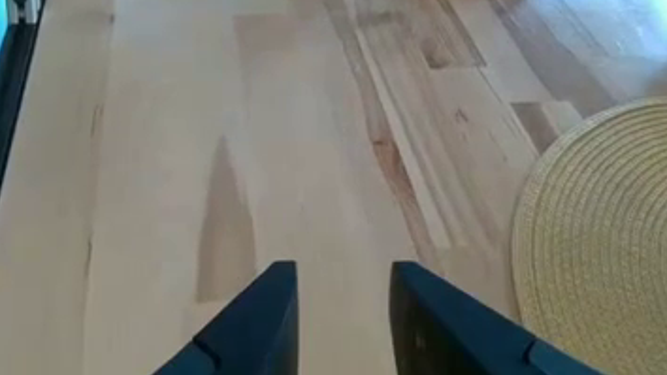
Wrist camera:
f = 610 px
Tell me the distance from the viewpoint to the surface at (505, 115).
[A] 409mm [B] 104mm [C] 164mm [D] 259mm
A
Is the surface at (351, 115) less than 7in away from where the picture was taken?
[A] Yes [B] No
B
